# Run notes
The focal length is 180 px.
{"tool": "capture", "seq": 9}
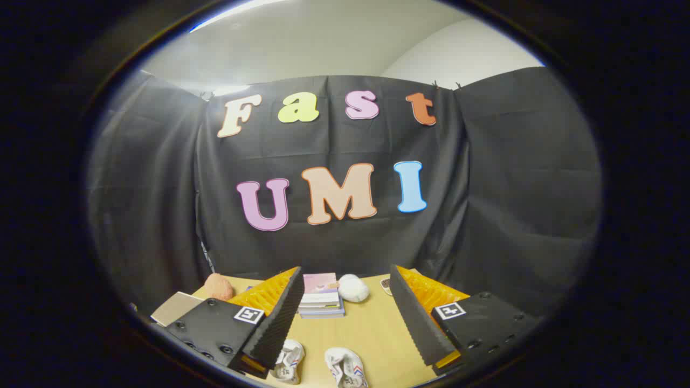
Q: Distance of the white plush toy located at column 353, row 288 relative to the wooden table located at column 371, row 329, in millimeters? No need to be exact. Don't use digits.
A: Two hundred nine millimetres
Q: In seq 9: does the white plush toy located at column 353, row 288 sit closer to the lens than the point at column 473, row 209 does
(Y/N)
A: Y
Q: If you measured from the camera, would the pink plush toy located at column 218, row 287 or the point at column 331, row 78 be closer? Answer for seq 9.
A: The pink plush toy located at column 218, row 287
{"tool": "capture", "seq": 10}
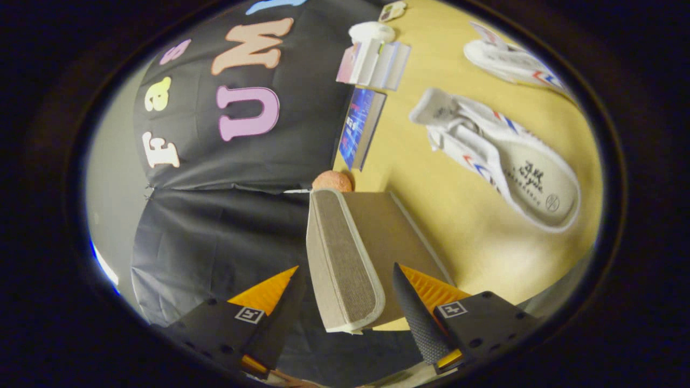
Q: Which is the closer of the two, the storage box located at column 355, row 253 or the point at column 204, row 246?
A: The storage box located at column 355, row 253
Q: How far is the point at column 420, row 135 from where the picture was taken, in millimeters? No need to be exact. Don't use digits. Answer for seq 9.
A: Nine hundred forty millimetres
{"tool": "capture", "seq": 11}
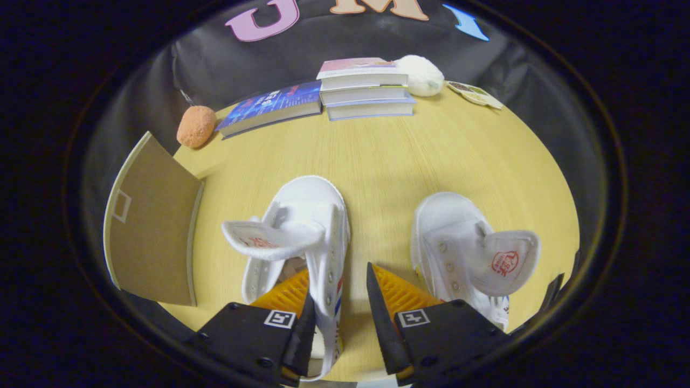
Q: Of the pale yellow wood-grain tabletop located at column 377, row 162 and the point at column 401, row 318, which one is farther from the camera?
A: The pale yellow wood-grain tabletop located at column 377, row 162
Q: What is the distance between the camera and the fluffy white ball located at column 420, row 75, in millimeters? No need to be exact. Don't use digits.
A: Two hundred sixty-six millimetres
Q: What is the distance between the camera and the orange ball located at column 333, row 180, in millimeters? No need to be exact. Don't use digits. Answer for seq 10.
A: Five hundred eighty-two millimetres
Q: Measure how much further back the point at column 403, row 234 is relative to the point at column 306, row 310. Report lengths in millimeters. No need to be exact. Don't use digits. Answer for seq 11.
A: One hundred millimetres
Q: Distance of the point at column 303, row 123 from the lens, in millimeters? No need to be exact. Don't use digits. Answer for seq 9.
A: Eight hundred seventy-five millimetres
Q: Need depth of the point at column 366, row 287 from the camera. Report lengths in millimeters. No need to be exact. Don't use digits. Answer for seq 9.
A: Six hundred thirty-eight millimetres
